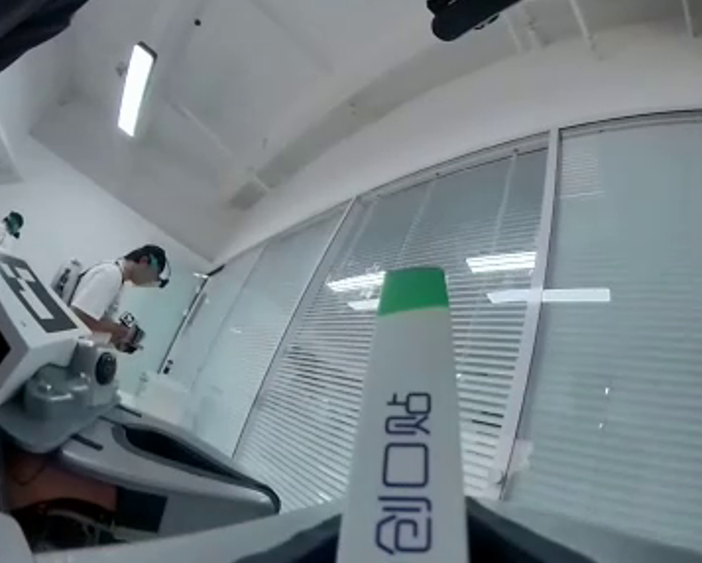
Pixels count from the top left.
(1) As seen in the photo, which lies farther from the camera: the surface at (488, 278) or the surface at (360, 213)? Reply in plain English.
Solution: In this photo, of the surface at (488, 278) and the surface at (360, 213), the more distant one is the surface at (360, 213).
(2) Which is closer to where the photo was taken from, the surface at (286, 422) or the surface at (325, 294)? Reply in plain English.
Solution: Between the surface at (325, 294) and the surface at (286, 422), the nearer to the camera turns out to be the surface at (286, 422).
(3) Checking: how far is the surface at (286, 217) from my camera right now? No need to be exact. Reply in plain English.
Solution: The estimated depth of the surface at (286, 217) from the camera is 2744 millimetres.
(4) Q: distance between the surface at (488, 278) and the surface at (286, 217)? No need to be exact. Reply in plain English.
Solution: Measured in 3D, the distance from the surface at (488, 278) to the surface at (286, 217) is 2248 millimetres.
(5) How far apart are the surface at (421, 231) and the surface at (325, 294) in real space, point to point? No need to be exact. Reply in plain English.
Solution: Between the surface at (421, 231) and the surface at (325, 294), the distance is 536 millimetres.
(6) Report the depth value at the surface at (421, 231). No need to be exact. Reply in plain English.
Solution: Judging by eye, the surface at (421, 231) is 1183 millimetres from the camera.
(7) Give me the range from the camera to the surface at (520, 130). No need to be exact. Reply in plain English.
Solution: Measured from the camera, the surface at (520, 130) is 1149 millimetres away.
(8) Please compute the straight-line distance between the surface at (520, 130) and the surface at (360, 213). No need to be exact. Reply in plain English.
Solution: The actual distance between the surface at (520, 130) and the surface at (360, 213) is close to 913 millimetres.
